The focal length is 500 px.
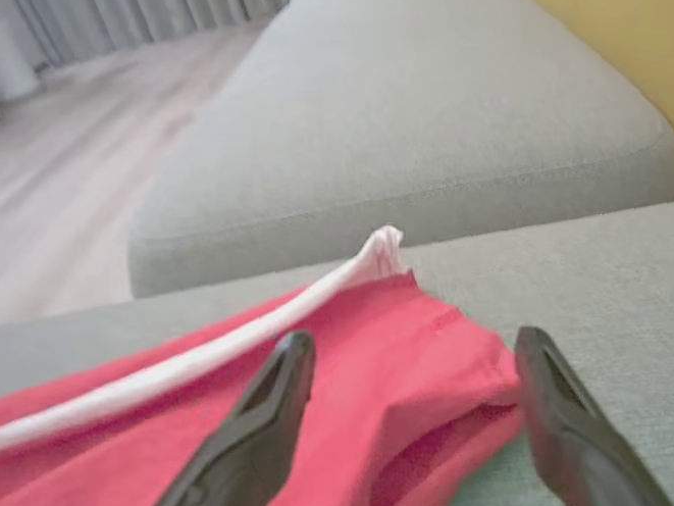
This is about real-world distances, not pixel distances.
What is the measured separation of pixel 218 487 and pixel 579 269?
23.0 cm

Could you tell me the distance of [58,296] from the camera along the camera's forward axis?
3.808 feet

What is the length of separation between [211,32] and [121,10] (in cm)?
57.6

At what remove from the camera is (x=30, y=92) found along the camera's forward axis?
3023 mm

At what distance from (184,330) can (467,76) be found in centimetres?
41.9

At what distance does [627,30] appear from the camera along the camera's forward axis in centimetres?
56.7

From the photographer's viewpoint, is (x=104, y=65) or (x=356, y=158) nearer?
(x=356, y=158)

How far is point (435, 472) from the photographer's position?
156mm

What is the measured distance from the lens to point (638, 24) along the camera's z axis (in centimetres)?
54.0

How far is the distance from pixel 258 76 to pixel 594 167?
49.2cm

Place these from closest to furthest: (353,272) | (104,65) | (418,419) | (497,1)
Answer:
(418,419), (353,272), (497,1), (104,65)

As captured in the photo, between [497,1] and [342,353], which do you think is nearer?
[342,353]

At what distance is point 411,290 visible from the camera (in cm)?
25.2

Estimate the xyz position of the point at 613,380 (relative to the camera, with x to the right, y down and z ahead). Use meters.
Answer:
(0.109, 0.050, 0.183)

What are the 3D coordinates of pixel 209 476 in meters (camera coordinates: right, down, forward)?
(-0.019, 0.033, 0.073)

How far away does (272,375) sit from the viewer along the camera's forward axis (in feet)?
0.322

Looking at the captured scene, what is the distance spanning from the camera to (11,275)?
1301 millimetres

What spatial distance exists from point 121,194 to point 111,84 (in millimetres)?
1519

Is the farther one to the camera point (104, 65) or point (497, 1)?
point (104, 65)

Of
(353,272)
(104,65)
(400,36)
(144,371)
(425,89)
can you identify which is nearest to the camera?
(144,371)

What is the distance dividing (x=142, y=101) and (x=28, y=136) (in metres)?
0.484

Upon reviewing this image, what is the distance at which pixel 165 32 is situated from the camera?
347.5 cm

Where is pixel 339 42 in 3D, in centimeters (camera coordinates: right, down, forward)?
(0.6, -30.4, 76.9)
